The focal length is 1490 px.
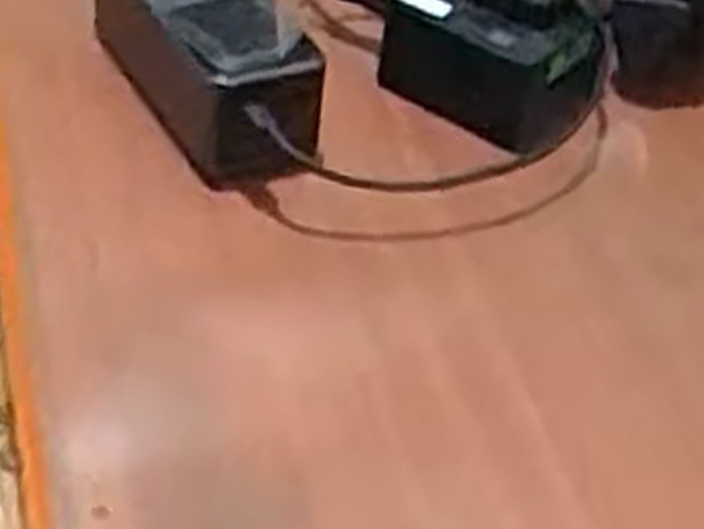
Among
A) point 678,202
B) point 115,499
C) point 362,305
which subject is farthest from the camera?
point 678,202

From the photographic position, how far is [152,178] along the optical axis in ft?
2.026

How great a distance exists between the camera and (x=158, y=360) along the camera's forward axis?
528 millimetres

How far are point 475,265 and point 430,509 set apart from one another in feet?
0.469

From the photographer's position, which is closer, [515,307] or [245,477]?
[245,477]

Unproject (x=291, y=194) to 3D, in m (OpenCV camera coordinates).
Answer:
(-0.024, -0.028, 0.598)

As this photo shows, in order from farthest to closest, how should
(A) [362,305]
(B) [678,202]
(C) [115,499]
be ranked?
(B) [678,202] > (A) [362,305] > (C) [115,499]

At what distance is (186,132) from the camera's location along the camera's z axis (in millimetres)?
621

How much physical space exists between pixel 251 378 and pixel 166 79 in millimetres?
162

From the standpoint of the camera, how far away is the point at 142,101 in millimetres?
640

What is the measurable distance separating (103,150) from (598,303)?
216mm

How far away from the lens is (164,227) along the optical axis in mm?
595

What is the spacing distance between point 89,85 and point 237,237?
0.122 metres

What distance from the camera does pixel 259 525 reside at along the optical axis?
465 mm

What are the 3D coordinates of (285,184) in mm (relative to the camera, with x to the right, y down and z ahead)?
(-27, -32, 598)

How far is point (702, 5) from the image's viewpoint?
0.682 meters

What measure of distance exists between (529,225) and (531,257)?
0.064 feet

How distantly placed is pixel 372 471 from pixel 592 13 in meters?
0.271

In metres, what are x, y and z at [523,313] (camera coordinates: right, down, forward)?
(0.066, 0.019, 0.574)

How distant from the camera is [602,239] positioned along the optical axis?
0.606 meters

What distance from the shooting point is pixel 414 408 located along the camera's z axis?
521mm

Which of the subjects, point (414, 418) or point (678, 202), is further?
point (678, 202)

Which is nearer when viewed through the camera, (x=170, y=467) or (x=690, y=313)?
(x=170, y=467)
